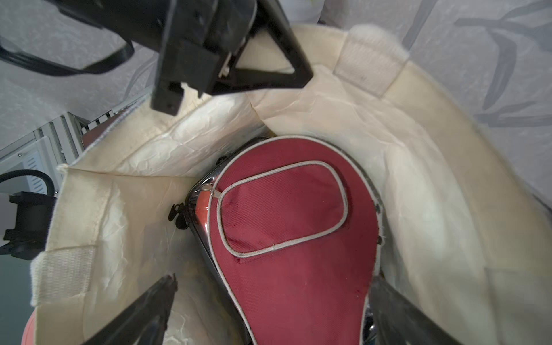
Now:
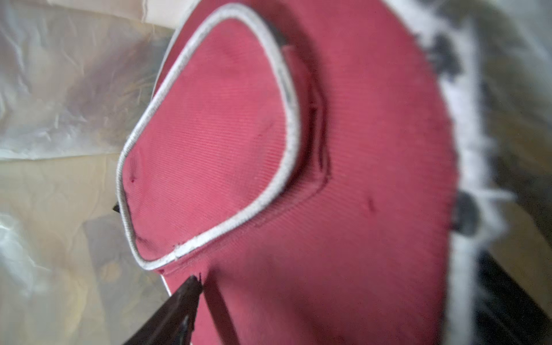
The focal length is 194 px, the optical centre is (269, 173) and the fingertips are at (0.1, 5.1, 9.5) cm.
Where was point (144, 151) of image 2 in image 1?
[243, 191]
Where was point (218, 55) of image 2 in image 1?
[313, 173]
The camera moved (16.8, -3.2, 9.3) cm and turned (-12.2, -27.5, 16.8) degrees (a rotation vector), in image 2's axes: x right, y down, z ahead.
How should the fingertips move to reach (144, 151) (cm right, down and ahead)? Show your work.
Match in image 1: (243, 191)
Lens distortion: small
With the camera's turn undone = (243, 191) rotated by (12.2, 27.5, -16.8) degrees = (339, 142)
Disparity in x = 339 - 144 = 195 px
Pixels from centre = 339 - 269 = 70 px
Depth = (focal length * move right - pixels from centre * move ahead) / disparity = (194 * 16.8 - 70 * 9.3) / 195 = (3259.2 - 651) / 195 = 2608.2 / 195 = 13.4 cm
Right of the camera = (x - centre x) * depth / focal length = (144 - 269) * 13.4 / 194 = -8.6 cm
Down from the camera = (y - centre y) * depth / focal length = (151 - 173) * 13.4 / 194 = -1.5 cm
Offset = (right, down, depth) - fingertips = (-8.6, -1.5, 13.4) - (0.1, 5.1, 9.5) = (-8.7, -6.6, 3.9) cm
Would closing now pinch that exact spot? no
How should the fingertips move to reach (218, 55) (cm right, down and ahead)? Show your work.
Match in image 1: (313, 173)
Lens distortion: small
With the camera's turn undone = (313, 173) rotated by (12.2, 27.5, -16.8) degrees = (426, 91)
Disparity in x = 426 - 218 = 208 px
Pixels from centre = 426 - 269 = 157 px
Depth = (focal length * move right - pixels from centre * move ahead) / disparity = (194 * 16.8 - 157 * 9.3) / 208 = (3259.2 - 1460.1) / 208 = 1799.1 / 208 = 8.6 cm
Right of the camera ≈ -2.3 cm
Down from the camera ≈ -4.9 cm
Offset = (right, down, depth) - fingertips = (-2.3, -4.9, 8.6) - (0.1, 5.1, 9.5) = (-2.4, -10.0, -0.9) cm
Would closing now pinch that exact spot? no
